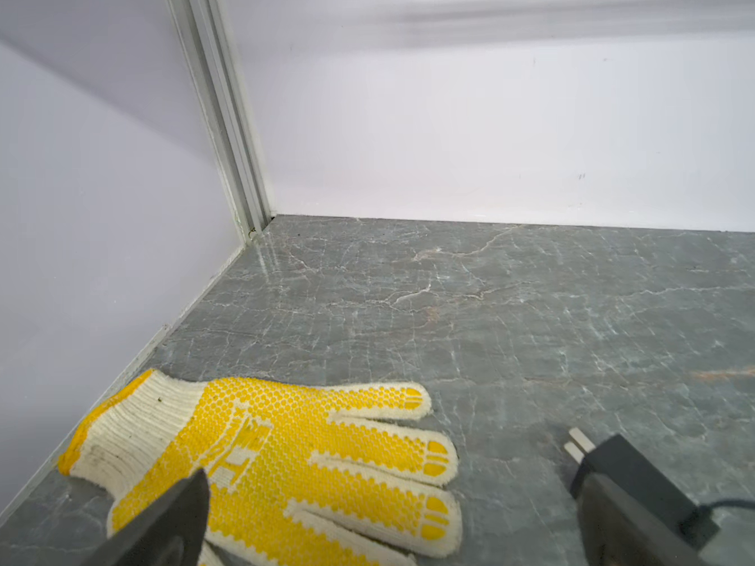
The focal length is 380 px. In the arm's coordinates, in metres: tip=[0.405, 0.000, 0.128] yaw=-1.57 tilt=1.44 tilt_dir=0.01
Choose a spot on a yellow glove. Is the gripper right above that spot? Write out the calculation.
Yellow glove: at (282, 455)
Where the gripper would land: below the picture
Gap right in the picture ≈ -0.066 m
Gap up in the picture ≈ 0.087 m
Picture right, in the arm's axes = (cos(yaw), sin(yaw)) = (cos(-1.57), sin(-1.57)) = (0.001, -1.000)
Picture up, in the arm's axes = (-sin(yaw), cos(yaw)) = (1.000, 0.001)
Move = gap right × picture right + gap up × picture up = -0.066 × (0.001, -1.000) + 0.087 × (1.000, 0.001) = (0.087, 0.066) m
New position = tip + move = (0.405, 0.000) + (0.087, 0.066) = (0.492, 0.066) m
Distance to move = √(0.087² + 0.066²) = 0.109 m
Lined up (within 0.02 m)? 0.109 ≥ 0.02, so no
